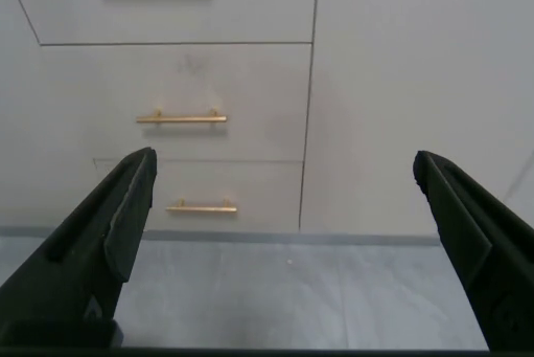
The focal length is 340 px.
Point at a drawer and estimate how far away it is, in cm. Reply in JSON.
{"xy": [93, 12], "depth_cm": 42.5}
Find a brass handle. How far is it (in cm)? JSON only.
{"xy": [228, 208], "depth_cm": 65.7}
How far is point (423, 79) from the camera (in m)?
0.47
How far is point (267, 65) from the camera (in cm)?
46.2
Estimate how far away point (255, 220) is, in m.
0.69
